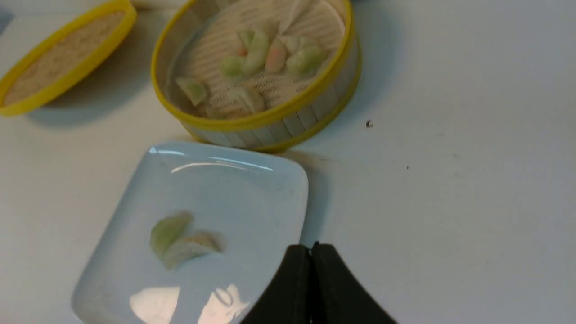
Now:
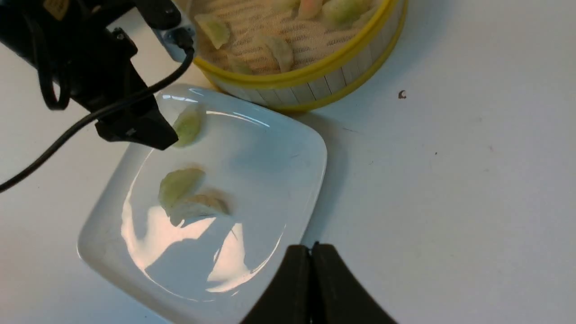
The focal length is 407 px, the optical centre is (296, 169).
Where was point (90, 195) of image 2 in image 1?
[82, 256]
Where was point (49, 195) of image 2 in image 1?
[41, 262]
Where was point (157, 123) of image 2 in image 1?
moved
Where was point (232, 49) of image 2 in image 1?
[210, 105]
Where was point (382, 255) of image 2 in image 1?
[370, 267]
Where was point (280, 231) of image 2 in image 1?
[271, 260]
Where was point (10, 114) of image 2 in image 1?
[2, 192]
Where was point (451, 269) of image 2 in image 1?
[436, 270]
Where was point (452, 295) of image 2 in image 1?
[442, 294]
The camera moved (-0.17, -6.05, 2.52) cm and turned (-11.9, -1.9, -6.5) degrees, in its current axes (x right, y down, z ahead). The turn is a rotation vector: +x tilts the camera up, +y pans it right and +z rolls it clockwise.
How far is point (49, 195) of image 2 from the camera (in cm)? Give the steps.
Same point in image 1: (41, 262)
Lens distortion: small
Corrected for the turn = (41, 262) rotated by (11.9, 1.9, 6.5) degrees = (60, 148)
Shift in y = 148 − 195 = -47 px
Pixels from centre = 148 − 169 = -21 px
Depth = (focal length × move down − pixels from centre × move ahead) / shift = (407 × (-6.05) − (-21) × 2.52) / (-47) = (-2462.35 − (-52.92)) / (-47) = -2409.43 / (-47) = 51.3 cm
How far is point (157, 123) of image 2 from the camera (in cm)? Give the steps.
Same point in image 1: it moved, so can't triangulate
Depth ≈ 34.2 cm
